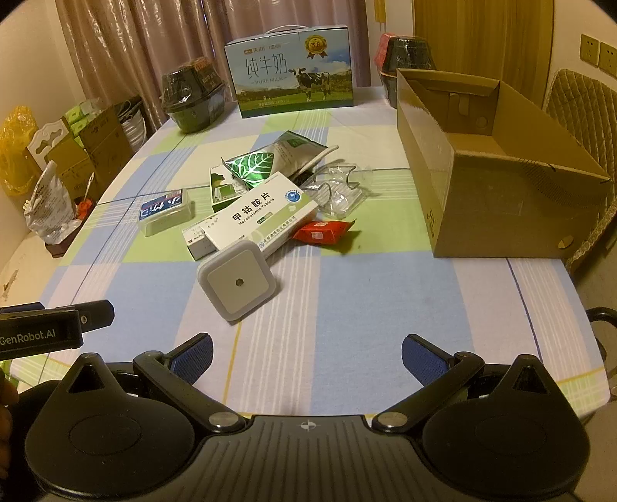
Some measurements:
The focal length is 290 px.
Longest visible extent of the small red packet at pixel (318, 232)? approx. 5.6 centimetres
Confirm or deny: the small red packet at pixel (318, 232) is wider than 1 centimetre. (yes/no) yes
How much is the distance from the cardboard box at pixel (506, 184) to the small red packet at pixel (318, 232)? approx. 20.0 centimetres
